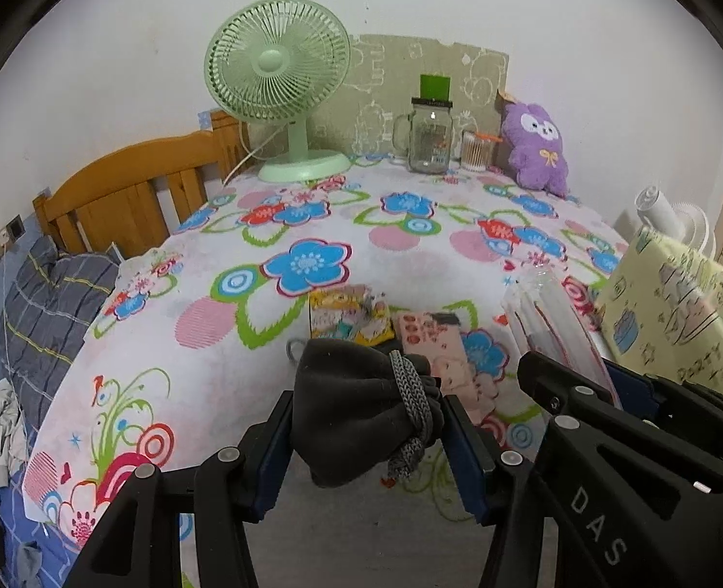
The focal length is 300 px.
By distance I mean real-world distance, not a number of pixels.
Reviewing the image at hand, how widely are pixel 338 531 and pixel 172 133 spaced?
80.5cm

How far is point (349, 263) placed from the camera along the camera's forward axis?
0.27 metres

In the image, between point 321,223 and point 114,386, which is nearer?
point 114,386

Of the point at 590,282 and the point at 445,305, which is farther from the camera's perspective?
the point at 590,282

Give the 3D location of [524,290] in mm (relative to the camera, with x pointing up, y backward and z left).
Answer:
(3, -134, -81)

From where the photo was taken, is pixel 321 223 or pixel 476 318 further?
pixel 321 223

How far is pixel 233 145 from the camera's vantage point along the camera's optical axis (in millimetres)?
548

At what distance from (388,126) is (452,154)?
0.483 ft

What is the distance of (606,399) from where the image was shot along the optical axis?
0.212ft

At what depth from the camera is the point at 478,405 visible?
157mm

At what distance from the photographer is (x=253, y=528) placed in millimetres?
104

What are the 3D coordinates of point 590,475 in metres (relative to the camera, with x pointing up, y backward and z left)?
(-0.033, -0.036, -0.043)

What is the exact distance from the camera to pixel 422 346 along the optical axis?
181 millimetres

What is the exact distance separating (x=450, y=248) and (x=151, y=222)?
0.79m

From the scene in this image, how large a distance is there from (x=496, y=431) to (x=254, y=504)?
0.14 m

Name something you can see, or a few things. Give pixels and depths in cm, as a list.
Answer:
- dark drawstring pouch (360, 409): 9.4 cm
- floral table (248, 384): 17.2 cm

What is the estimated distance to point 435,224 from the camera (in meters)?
0.33

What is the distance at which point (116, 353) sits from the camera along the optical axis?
187 millimetres
